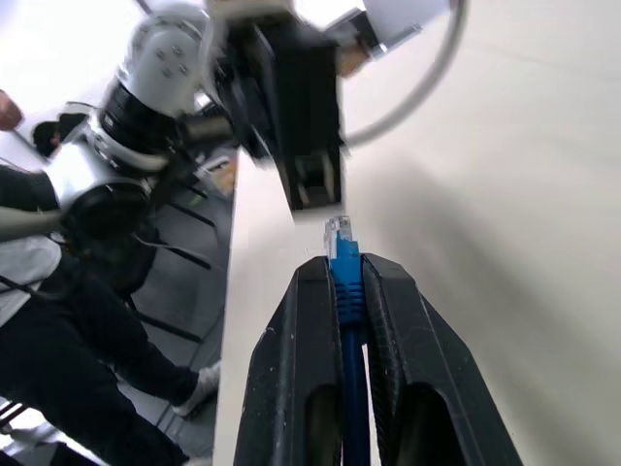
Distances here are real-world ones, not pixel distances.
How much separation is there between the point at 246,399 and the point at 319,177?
0.289 ft

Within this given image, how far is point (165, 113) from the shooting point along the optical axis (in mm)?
264

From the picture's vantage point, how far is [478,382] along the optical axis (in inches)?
2.37

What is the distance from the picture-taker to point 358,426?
0.071 metres

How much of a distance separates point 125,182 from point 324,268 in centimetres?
23.8

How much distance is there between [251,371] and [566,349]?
18.1 cm

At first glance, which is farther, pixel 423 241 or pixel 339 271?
pixel 423 241

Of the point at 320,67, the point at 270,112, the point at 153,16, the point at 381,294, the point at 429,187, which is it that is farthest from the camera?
the point at 429,187

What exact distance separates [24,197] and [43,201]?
1.1 centimetres

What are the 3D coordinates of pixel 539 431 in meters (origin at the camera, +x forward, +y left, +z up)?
(0.165, -0.103, -0.087)

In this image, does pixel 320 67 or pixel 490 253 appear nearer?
pixel 320 67

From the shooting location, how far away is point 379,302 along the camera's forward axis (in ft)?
0.236

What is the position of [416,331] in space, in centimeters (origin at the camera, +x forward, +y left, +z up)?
(6.5, -1.9, -1.7)

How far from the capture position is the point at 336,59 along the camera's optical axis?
110 millimetres

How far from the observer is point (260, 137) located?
5.79 inches

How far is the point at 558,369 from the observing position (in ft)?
0.582

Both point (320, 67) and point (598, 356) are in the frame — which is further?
point (598, 356)

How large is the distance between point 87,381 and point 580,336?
96.8 centimetres

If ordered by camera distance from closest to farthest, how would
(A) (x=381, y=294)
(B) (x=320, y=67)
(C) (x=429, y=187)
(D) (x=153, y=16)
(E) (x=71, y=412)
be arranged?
(A) (x=381, y=294), (B) (x=320, y=67), (D) (x=153, y=16), (C) (x=429, y=187), (E) (x=71, y=412)

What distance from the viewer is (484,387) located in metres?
0.060

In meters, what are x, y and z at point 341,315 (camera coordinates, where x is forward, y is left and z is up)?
(0.081, -0.008, -0.017)

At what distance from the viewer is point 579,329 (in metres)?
0.184
